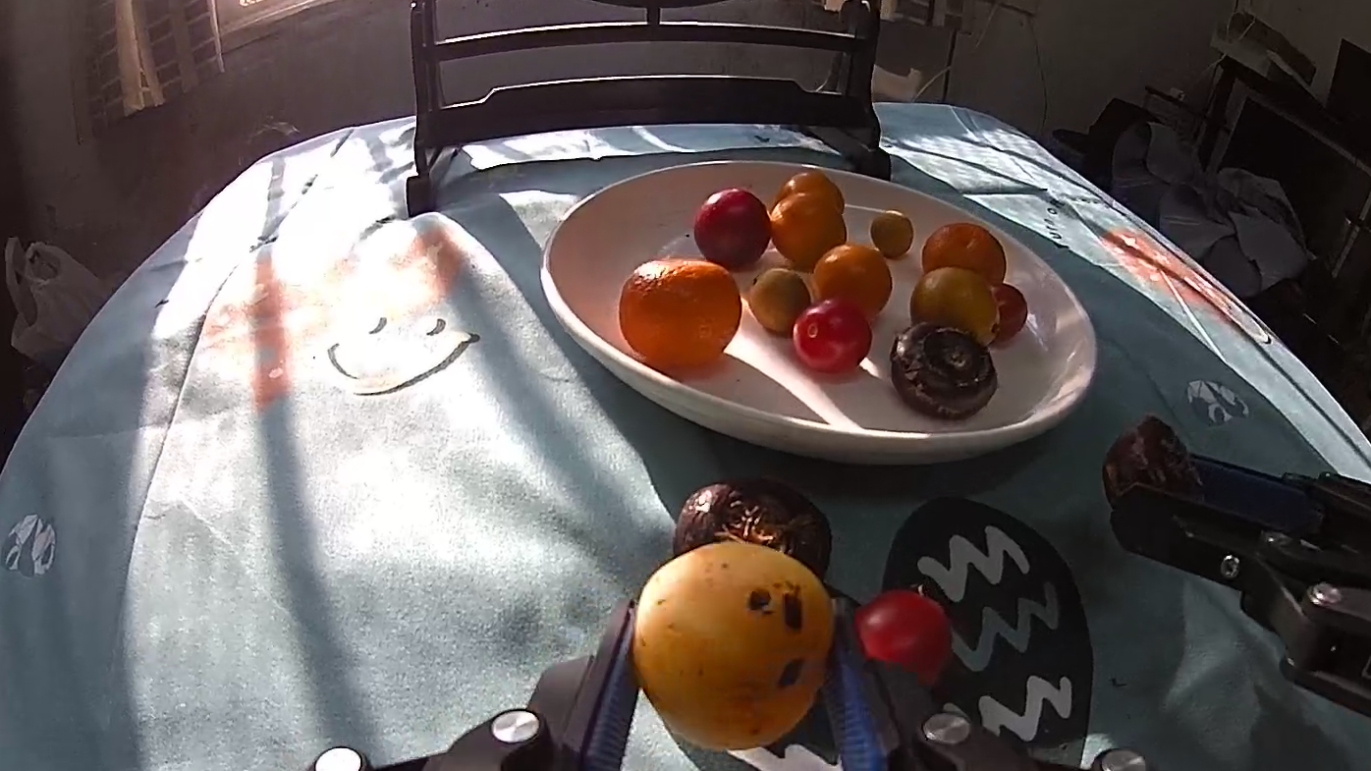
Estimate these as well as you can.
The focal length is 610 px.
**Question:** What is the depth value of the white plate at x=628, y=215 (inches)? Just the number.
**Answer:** 11.8

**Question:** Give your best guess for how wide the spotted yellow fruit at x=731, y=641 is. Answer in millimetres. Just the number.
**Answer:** 34

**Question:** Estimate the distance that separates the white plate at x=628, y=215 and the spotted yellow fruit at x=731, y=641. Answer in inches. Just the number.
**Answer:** 10.4

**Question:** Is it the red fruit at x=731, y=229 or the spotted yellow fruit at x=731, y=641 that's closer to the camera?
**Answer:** spotted yellow fruit

